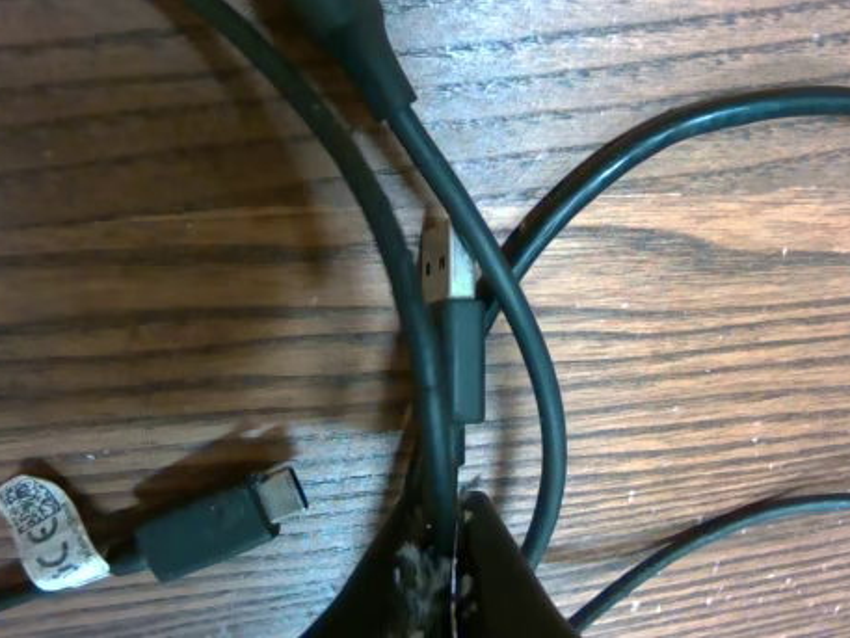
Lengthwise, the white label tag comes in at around 0.020 metres.
